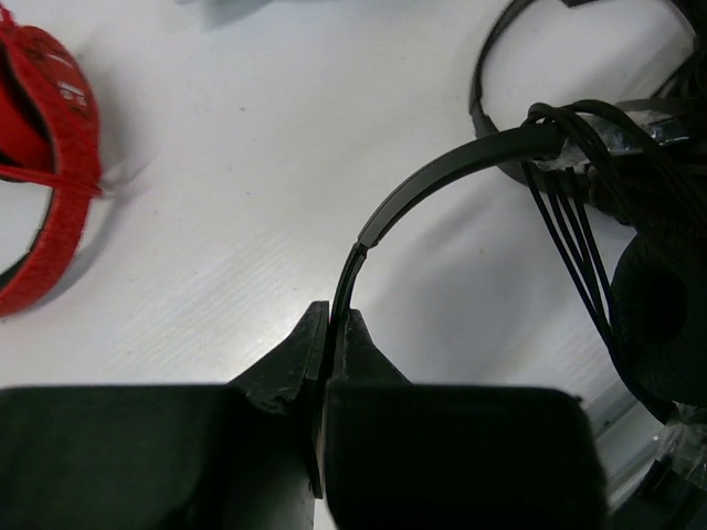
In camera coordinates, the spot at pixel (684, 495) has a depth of 0.142 m.
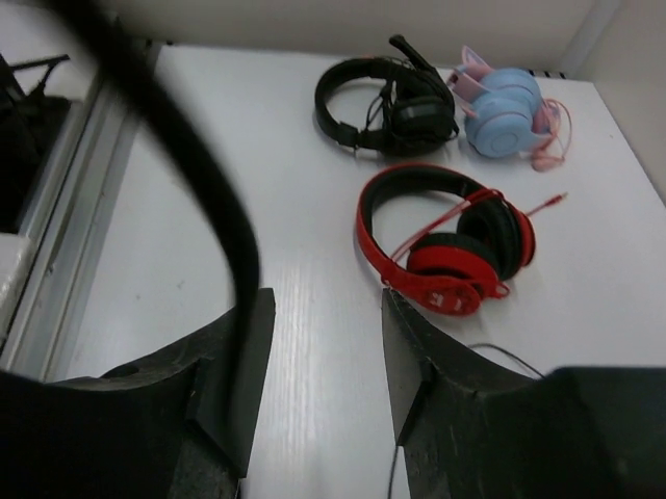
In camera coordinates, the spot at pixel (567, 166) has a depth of 0.566 m.
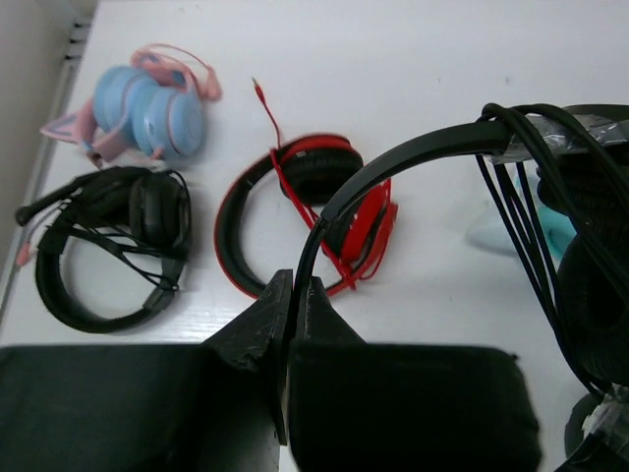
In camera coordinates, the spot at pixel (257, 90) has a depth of 0.490 m.
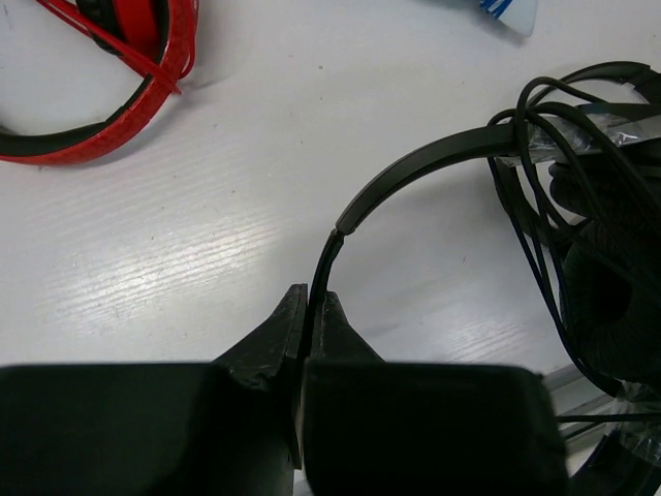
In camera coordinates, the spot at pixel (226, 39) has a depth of 0.287 m.
